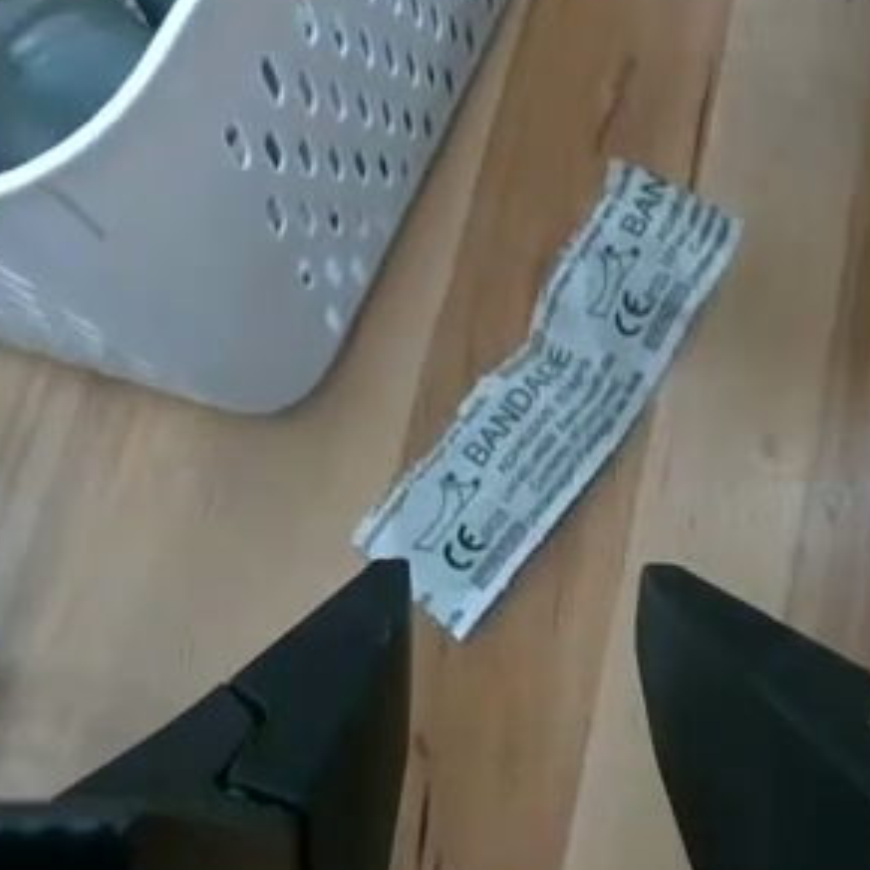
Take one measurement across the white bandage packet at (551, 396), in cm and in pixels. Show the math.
Real size ≈ 2.6 cm
Endpoints: (504, 364), (619, 444)
Size in the image = √((619 − 504)² + (444 − 364)²) = 140 px
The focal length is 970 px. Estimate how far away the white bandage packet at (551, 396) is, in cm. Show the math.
Depth = focal length × real size ÷ size in the image = 970 × 2.6 ÷ 140 = 18.0 cm
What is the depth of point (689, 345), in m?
0.173
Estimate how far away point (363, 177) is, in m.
0.172
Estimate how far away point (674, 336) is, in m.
0.172
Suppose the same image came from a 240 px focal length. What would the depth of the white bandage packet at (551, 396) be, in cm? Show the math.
Depth = focal length × real size ÷ size in the image = 240 × 2.6 ÷ 140 = 4.5 cm
